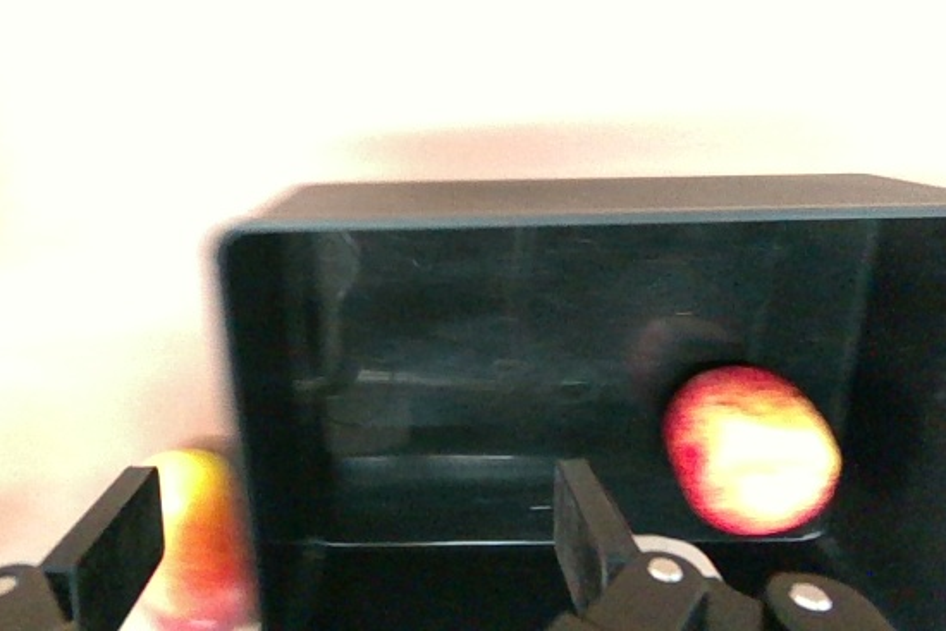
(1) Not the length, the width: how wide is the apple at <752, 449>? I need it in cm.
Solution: 7.3 centimeters
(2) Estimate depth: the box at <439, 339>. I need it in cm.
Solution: The camera is 35.7 centimeters from the box at <439, 339>.
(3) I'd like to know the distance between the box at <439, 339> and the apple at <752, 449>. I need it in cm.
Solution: Roughly 15.6 centimeters in a straight line.
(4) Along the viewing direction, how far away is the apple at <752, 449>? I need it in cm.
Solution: It's about 30.0 centimeters away.
